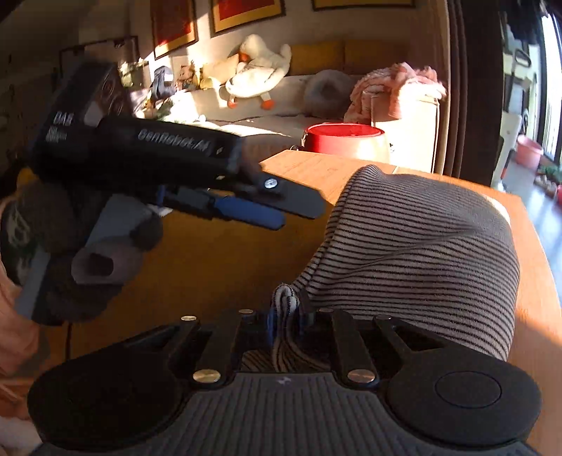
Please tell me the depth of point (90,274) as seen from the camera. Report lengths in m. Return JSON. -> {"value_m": 0.122}
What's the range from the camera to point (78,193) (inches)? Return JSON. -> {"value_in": 4.7}
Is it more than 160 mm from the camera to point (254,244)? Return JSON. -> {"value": true}
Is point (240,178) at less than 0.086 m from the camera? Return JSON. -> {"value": false}
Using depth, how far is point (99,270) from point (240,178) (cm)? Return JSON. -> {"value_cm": 9.9}
